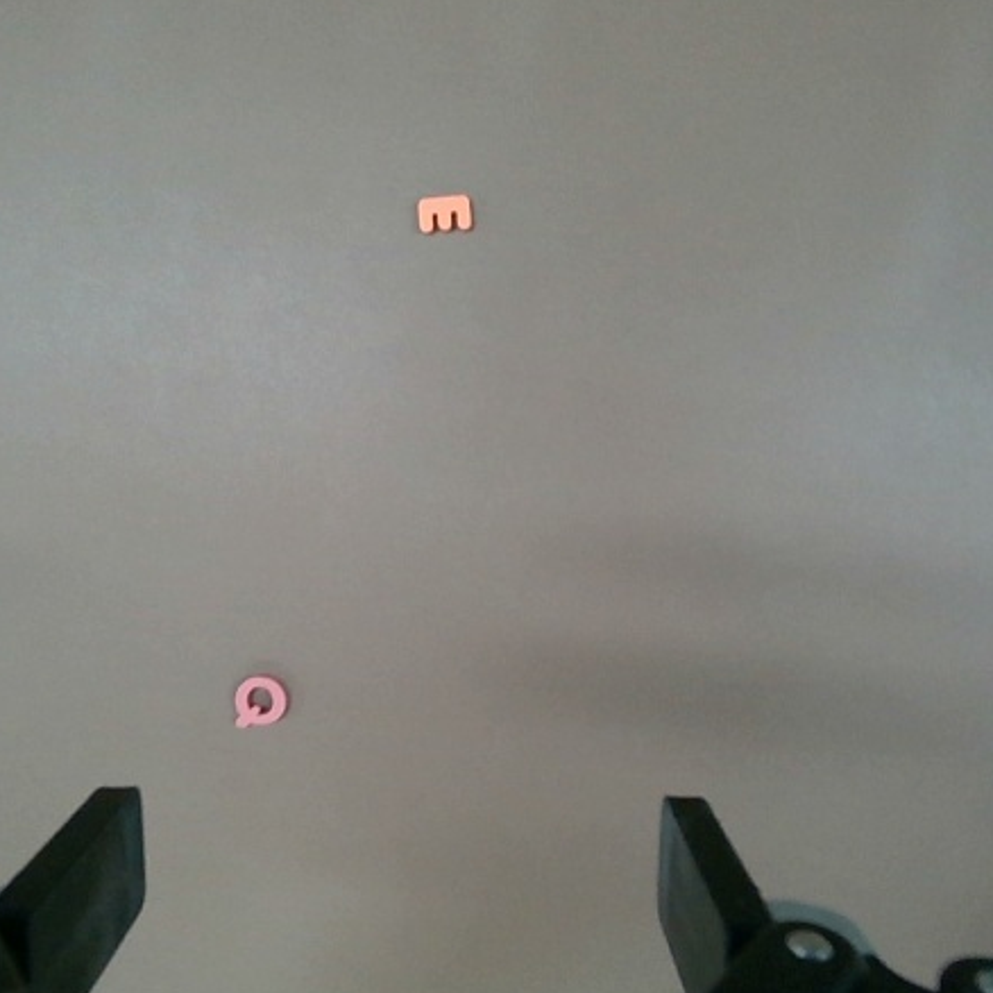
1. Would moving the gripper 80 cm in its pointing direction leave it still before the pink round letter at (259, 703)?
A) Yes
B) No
B
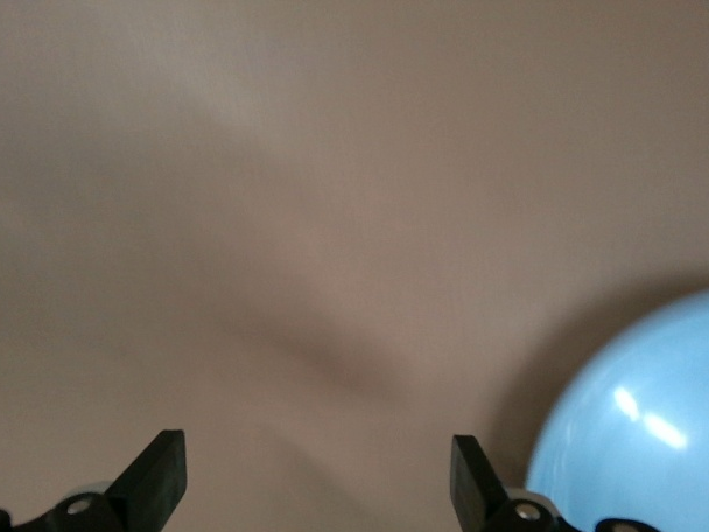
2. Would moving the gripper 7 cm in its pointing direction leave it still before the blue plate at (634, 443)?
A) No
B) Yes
A
